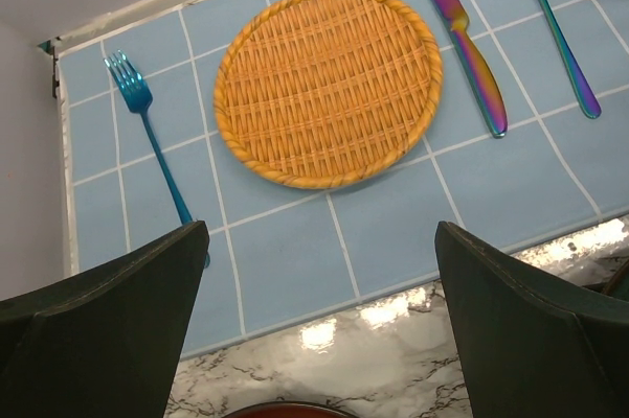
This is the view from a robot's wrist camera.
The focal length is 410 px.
<question>Suppose something hits the knife @ (483, 82) on the side next to the blue fork @ (133, 88). Does the knife @ (483, 82) move right or left in the image?</question>
<answer>right</answer>
<question>Which half of the photo would a careless crop have to discard to lose the blue fork @ (133, 88), right or left?</question>
<answer>left</answer>
<question>Is the knife @ (483, 82) inside a full-height crop that spans from the image's left edge to the gripper?</question>
<answer>no</answer>
